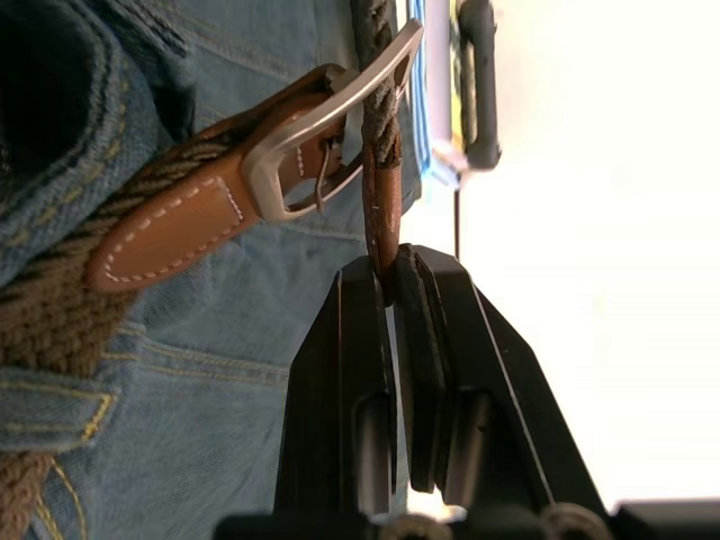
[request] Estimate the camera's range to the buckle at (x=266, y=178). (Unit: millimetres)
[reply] roughly 86 millimeters
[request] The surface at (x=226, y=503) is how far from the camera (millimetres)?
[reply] roughly 200 millimeters
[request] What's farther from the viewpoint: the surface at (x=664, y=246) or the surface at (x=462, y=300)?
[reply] the surface at (x=664, y=246)
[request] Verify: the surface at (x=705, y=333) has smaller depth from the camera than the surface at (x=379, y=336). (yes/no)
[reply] no
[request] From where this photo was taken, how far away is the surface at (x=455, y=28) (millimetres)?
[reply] roughly 539 millimeters
